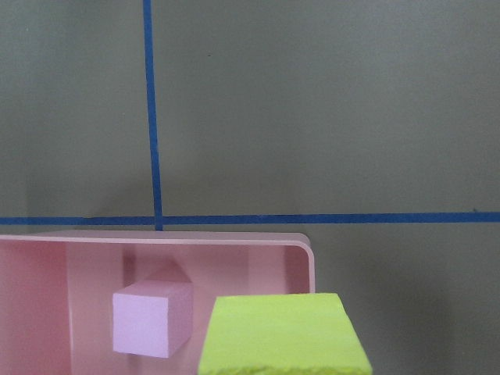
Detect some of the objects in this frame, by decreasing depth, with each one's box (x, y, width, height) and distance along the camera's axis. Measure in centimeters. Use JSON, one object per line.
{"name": "pink plastic bin", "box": [0, 230, 315, 145], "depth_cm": 44.2}
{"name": "pink cube", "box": [112, 280, 81, 78], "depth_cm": 36.1}

